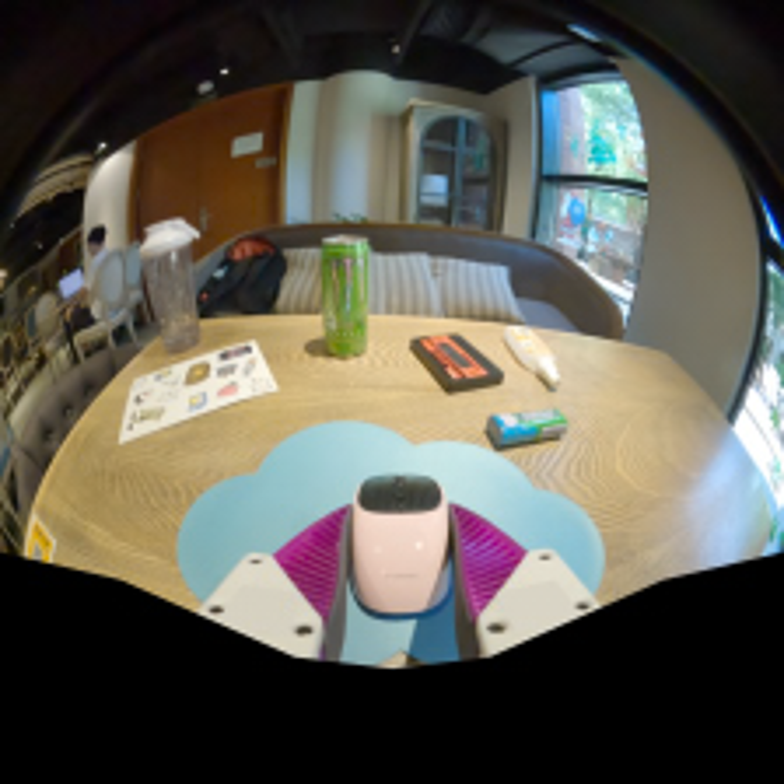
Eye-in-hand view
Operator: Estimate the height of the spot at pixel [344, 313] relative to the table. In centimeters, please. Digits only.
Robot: 6.1
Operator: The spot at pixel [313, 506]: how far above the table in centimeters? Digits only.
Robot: 0.0
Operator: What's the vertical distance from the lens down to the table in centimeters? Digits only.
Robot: 19.4
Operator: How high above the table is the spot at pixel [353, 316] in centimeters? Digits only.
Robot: 5.6
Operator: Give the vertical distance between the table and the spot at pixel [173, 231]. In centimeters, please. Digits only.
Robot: 19.8
